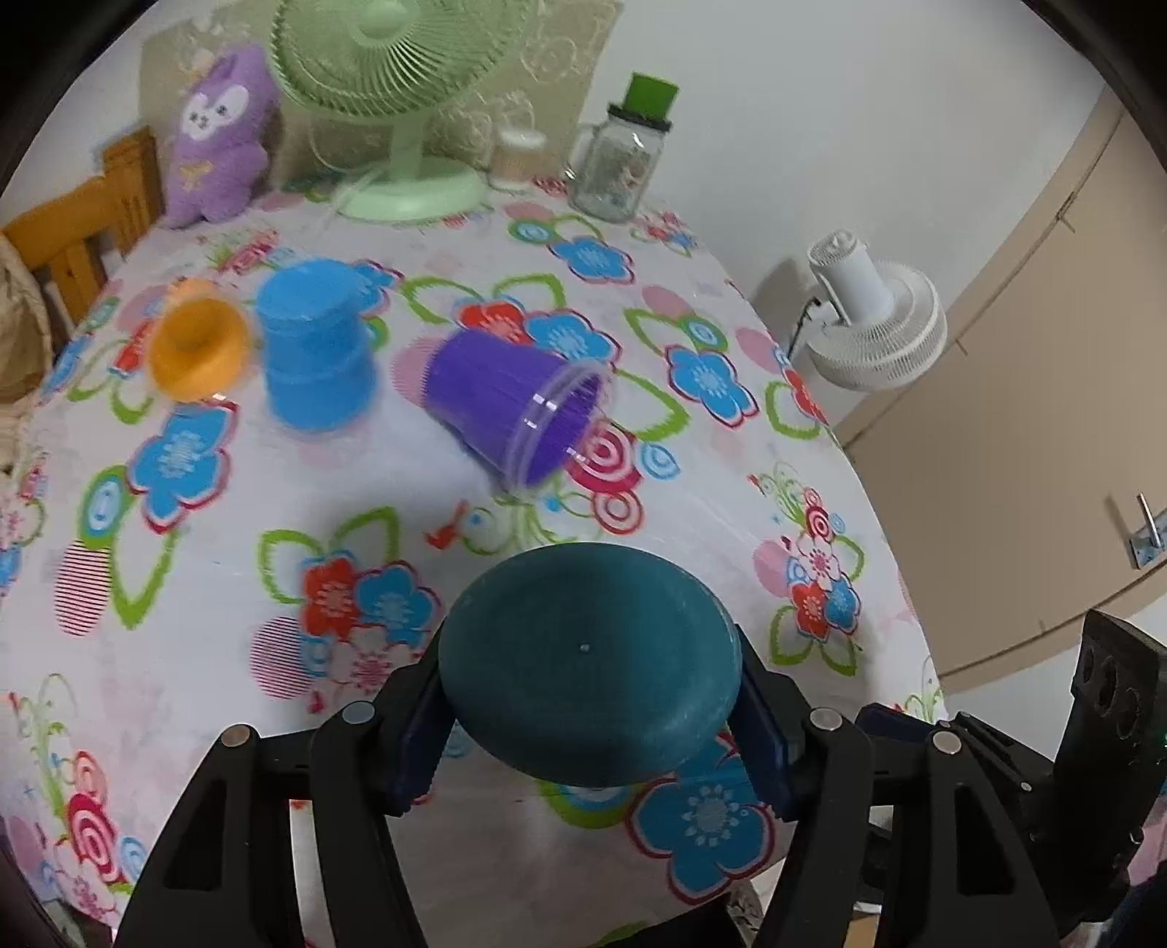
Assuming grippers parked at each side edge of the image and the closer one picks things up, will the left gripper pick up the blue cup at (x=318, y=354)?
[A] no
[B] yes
B
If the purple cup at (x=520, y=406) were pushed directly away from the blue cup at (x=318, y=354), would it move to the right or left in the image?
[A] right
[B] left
A
